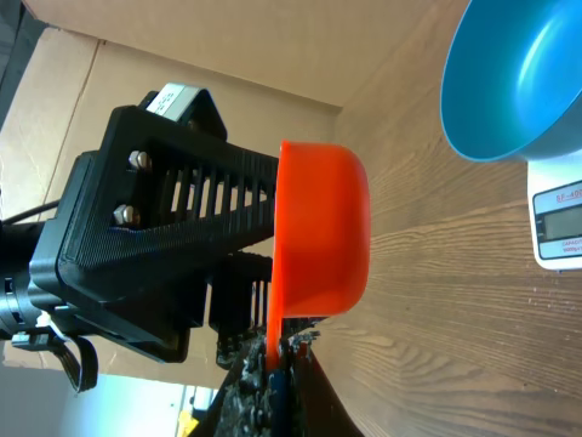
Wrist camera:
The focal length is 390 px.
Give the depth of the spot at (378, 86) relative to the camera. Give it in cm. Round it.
Looks like 80cm.
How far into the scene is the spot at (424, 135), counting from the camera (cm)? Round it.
Approximately 58cm.
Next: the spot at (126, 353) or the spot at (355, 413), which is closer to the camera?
The spot at (355, 413).
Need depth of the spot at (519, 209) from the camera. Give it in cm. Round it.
That's 37cm.
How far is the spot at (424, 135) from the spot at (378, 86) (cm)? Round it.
Looks like 27cm.
